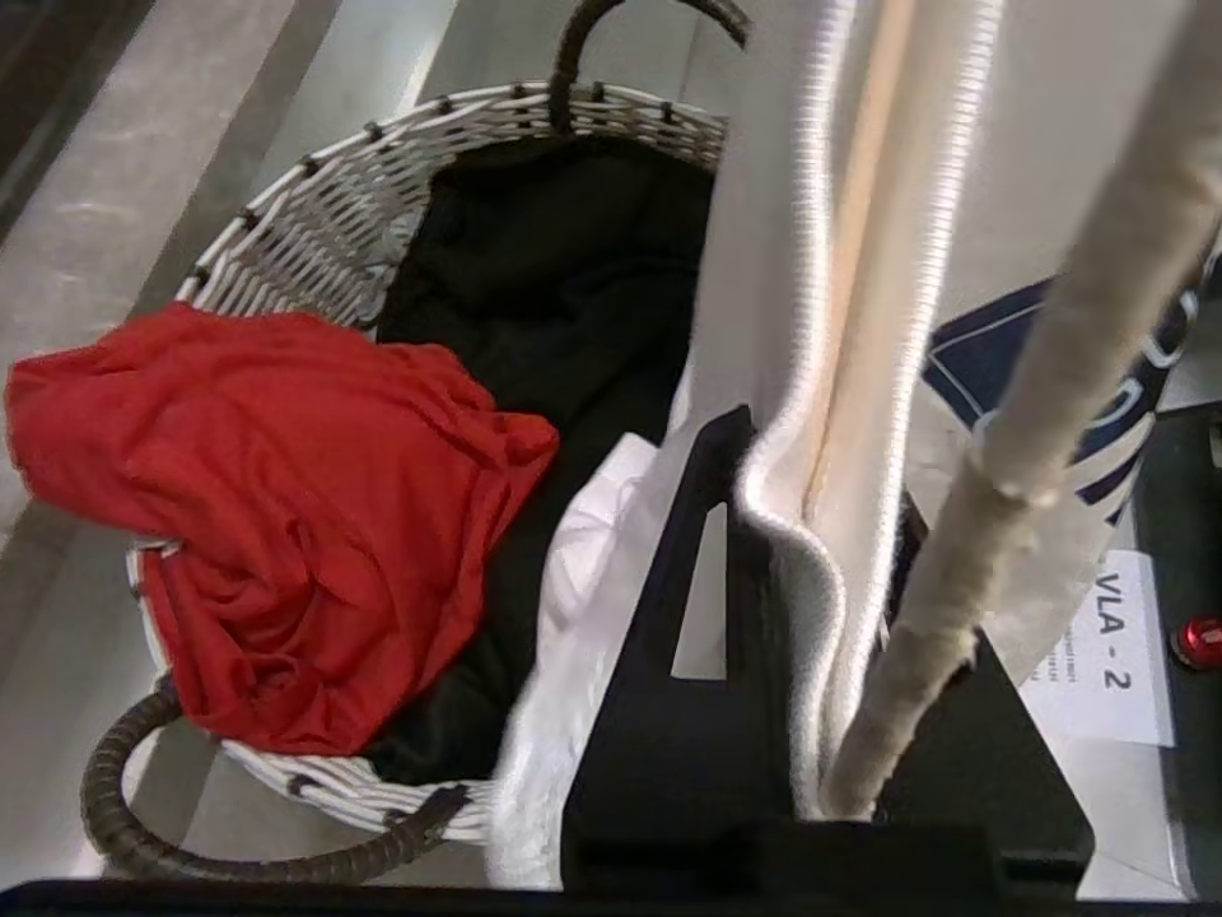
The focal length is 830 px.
> In standard image coordinates, is the x value of the laundry basket @ (308, 250) greater than half the image width?
no
> Measured horizontally, which side edge of the photo is a shorter distance from the laundry basket @ (308, 250): right or left?
left
> If this photo were flipped top-to-bottom, on which side would the red cloth @ (297, 447) appear, right or left?
left
